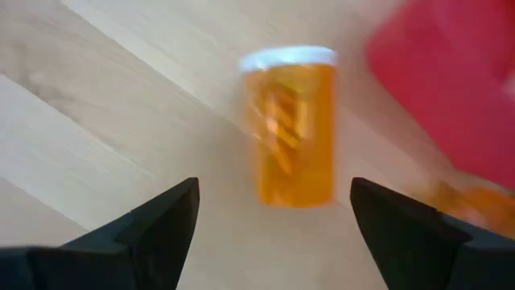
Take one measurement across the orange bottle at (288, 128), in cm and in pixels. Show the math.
Physical size ≈ 6.7 cm
Opposite edges: (288, 47), (288, 205)
Size in the image = 205 - 47 = 158 px
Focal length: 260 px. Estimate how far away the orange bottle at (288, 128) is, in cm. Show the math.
Depth = focal length × physical size / size in the image = 260 × 6.7 / 158 = 11.0 cm
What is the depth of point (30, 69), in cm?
14.0
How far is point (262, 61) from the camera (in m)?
0.109
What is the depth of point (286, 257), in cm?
15.2
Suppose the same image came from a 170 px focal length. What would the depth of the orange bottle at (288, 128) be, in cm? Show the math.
Depth = focal length × physical size / size in the image = 170 × 6.7 / 158 = 7.2 cm
